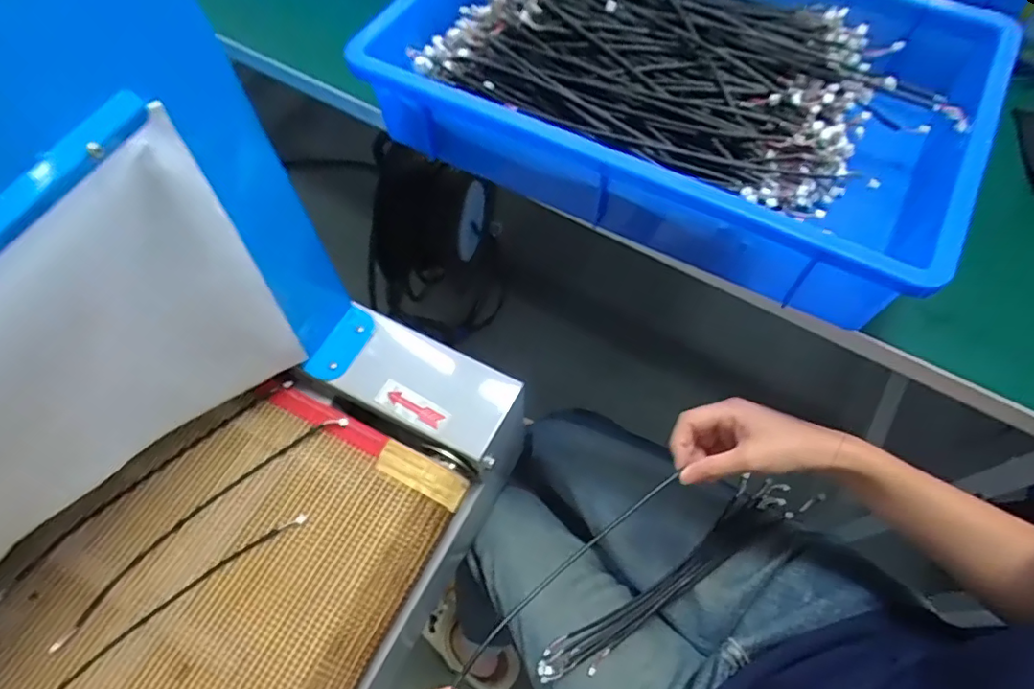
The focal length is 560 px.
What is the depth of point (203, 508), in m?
0.47
